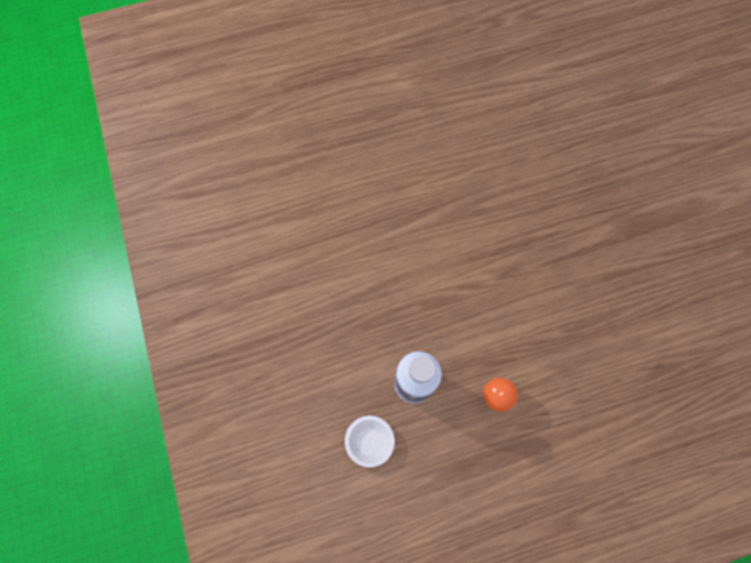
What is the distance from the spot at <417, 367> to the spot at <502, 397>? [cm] 13.4 centimetres
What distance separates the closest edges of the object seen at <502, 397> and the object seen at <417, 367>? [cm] 6.3 centimetres
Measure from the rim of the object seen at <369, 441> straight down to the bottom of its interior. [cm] 1.2 centimetres
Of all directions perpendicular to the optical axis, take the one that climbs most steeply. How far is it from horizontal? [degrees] 19 degrees
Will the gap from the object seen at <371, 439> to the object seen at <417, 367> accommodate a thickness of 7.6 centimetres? nope
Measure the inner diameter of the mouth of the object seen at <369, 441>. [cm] 5.3 centimetres
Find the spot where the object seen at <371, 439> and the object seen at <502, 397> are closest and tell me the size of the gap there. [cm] 12.7 centimetres
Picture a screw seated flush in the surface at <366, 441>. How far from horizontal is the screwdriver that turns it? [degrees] 90 degrees
